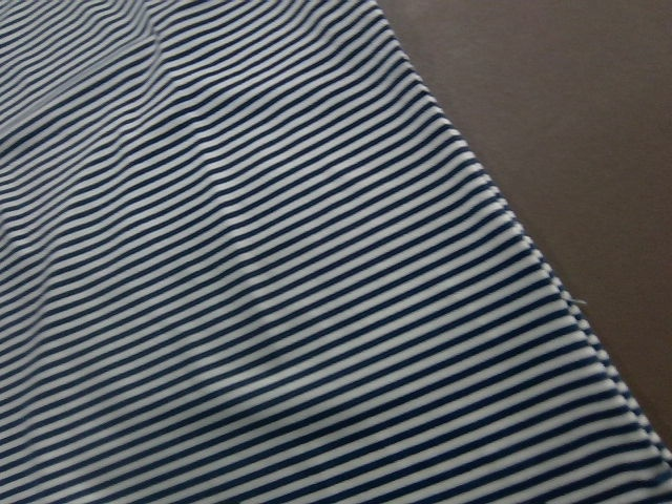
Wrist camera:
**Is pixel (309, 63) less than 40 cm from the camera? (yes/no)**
Yes.

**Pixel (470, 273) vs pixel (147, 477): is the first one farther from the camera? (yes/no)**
No.

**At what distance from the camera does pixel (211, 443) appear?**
22.8 cm.

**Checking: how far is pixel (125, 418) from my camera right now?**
24.6 cm.

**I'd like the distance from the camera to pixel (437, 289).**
20.8 cm.

